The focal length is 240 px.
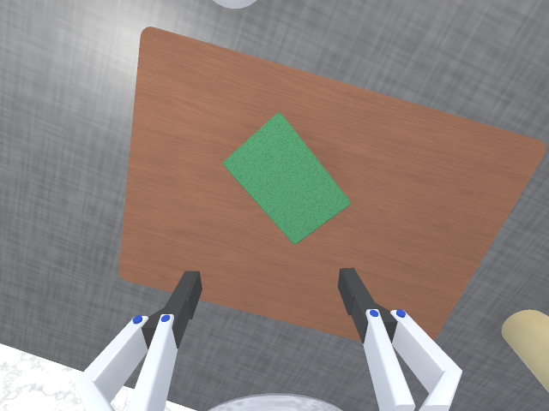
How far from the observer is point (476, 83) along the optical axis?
230 millimetres

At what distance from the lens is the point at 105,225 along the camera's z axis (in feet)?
0.95

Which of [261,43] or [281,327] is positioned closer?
[261,43]

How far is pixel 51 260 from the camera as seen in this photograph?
308mm

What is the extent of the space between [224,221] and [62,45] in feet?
0.77

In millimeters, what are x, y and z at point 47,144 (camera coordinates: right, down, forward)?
(-248, -67, 266)

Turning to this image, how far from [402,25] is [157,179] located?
28.5cm

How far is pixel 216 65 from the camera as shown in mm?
236

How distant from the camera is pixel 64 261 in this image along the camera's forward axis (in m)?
0.31

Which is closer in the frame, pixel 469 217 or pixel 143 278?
pixel 469 217

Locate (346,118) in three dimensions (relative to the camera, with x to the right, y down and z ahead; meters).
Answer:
(0.072, -0.087, 0.244)

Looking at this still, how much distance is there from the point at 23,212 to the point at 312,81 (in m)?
0.36

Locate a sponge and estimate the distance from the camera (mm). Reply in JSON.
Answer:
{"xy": [286, 180], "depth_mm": 225}

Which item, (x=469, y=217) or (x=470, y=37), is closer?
(x=470, y=37)

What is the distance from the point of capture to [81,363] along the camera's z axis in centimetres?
35.6

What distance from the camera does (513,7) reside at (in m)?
0.21

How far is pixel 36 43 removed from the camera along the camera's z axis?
0.780ft

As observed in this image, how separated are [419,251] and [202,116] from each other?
28.4 cm
